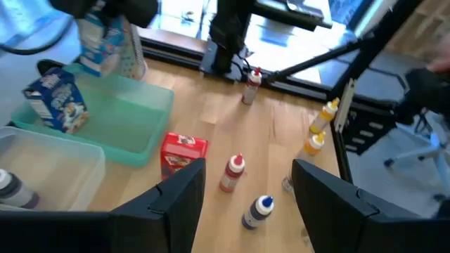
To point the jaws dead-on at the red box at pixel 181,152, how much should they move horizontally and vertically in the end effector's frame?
Shift 8.5 centimeters left and 10.7 centimeters down.
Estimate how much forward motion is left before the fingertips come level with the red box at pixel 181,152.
23.8 centimeters forward.
